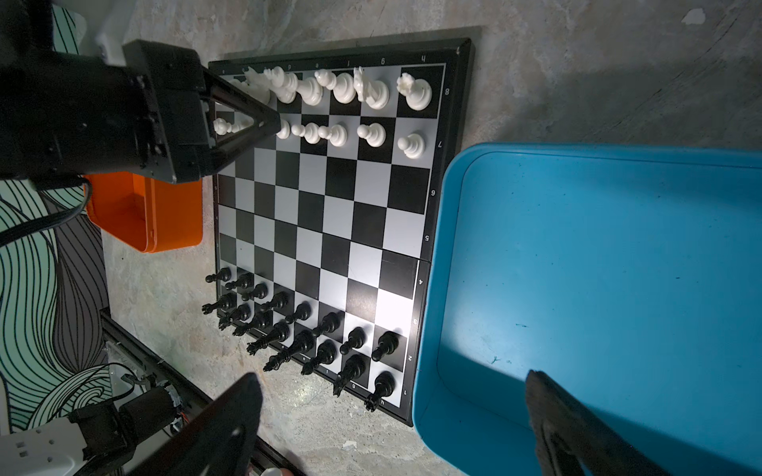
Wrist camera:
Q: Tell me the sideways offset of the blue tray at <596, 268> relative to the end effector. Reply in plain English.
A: That's 129 millimetres right.
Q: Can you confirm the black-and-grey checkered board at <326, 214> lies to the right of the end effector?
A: No
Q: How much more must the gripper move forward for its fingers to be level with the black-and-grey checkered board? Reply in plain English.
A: 162 millimetres or so.
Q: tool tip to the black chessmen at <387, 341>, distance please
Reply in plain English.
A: About 134 millimetres straight-line.
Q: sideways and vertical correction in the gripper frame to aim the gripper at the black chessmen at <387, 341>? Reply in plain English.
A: The gripper should go 1 millimetre left and 88 millimetres down.
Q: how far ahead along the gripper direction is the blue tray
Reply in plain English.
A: Something like 78 millimetres.
